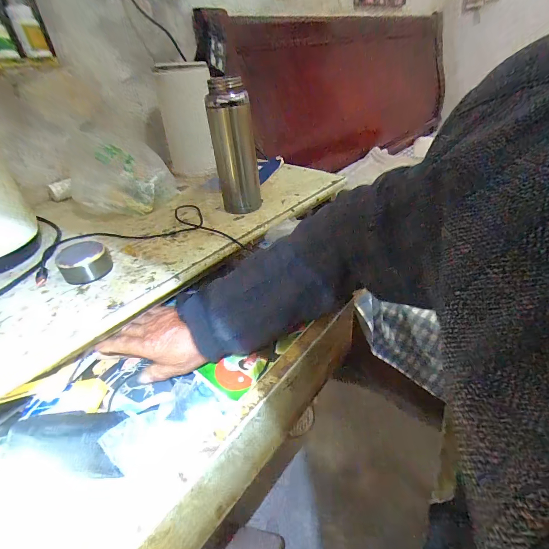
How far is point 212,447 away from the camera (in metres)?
0.28

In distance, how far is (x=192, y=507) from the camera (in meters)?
0.28

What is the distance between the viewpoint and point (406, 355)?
2.849ft

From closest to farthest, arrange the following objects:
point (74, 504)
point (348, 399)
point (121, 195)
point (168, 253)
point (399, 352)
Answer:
1. point (74, 504)
2. point (168, 253)
3. point (121, 195)
4. point (399, 352)
5. point (348, 399)

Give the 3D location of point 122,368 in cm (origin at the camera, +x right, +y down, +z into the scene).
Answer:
(-22.3, 13.8, 45.2)

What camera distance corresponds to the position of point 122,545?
28.5 cm

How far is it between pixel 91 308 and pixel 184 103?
61.8 cm

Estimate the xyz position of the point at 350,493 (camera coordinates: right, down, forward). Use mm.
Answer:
(218, 631, 885)

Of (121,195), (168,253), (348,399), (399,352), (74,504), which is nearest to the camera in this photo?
(74,504)

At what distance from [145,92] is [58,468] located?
31.52 inches

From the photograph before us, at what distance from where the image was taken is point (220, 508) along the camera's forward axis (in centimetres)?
32.4

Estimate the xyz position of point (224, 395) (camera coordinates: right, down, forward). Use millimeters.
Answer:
(-64, 156, 394)

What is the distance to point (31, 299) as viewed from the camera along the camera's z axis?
410 mm

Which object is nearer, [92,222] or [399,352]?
[92,222]

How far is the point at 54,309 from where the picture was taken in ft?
1.28

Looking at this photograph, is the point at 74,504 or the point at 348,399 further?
the point at 348,399

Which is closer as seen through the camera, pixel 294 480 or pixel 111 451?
pixel 111 451

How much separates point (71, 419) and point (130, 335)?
0.12m

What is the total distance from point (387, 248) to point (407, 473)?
2.808ft

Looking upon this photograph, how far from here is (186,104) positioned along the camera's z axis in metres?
0.78

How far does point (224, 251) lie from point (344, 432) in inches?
31.93

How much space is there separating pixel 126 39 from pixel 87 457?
86.3 cm

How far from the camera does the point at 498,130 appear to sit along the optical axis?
25.8 centimetres
